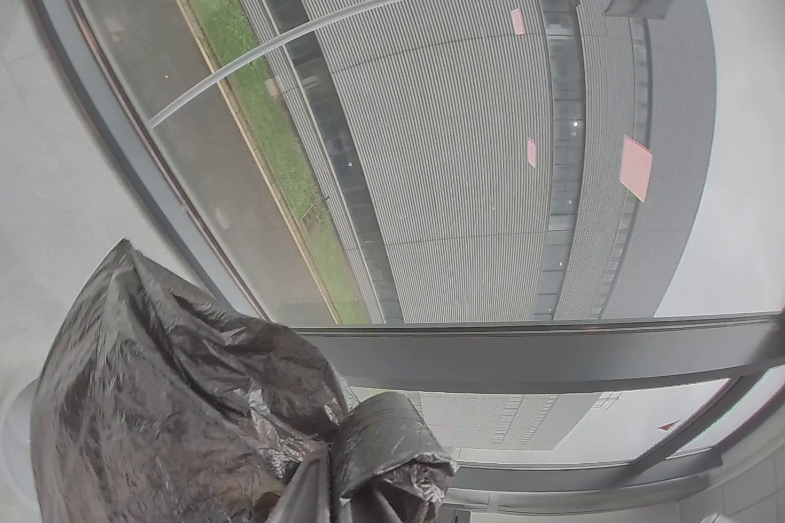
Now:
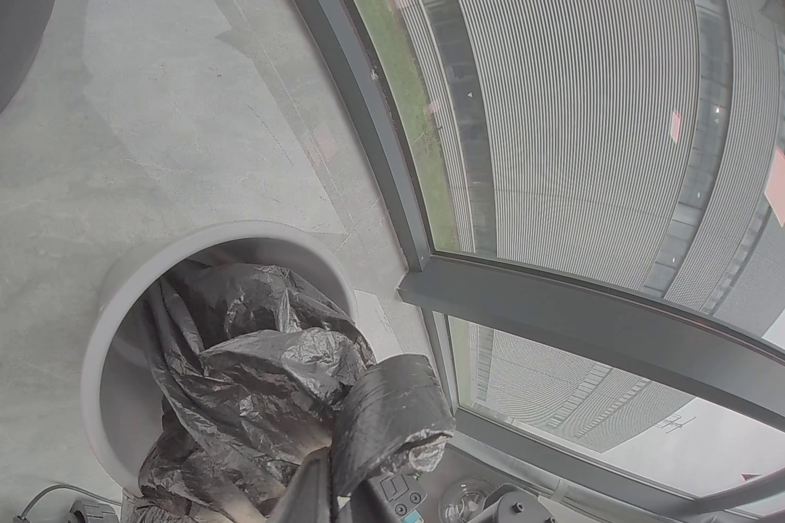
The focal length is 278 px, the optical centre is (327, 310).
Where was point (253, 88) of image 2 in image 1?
[89, 243]
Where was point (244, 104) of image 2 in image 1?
[83, 257]
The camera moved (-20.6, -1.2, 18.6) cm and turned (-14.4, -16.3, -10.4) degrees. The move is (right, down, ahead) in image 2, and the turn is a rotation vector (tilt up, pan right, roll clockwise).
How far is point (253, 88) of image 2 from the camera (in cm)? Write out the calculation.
In image 1: (89, 243)
Lens distortion: too large to triangulate
Depth ≈ 33.8 cm
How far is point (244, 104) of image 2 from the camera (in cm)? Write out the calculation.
In image 1: (83, 257)
Lens distortion: too large to triangulate
Depth ≈ 33.9 cm
